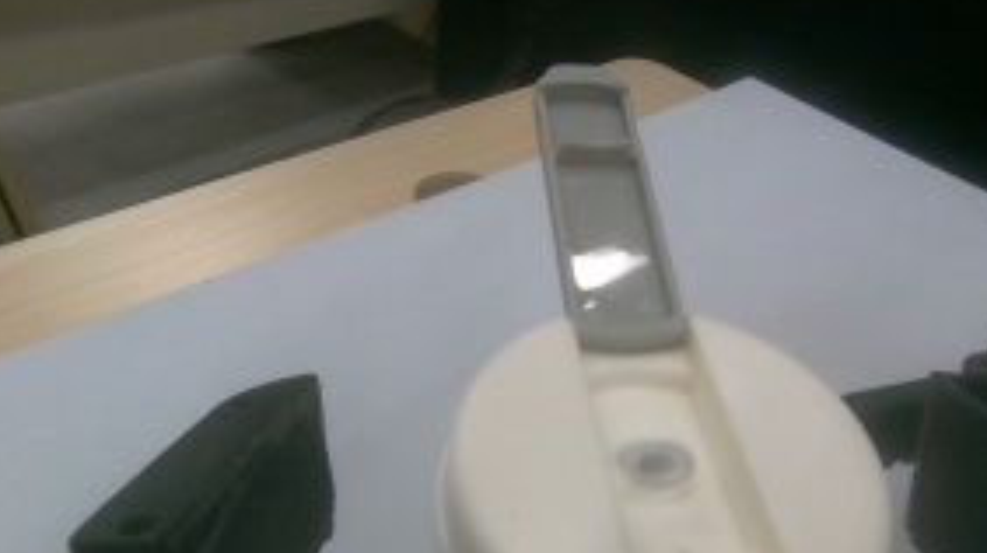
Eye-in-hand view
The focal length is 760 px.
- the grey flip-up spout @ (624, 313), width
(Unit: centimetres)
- 2.3 cm
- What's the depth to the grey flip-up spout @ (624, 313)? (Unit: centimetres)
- 16.1 cm
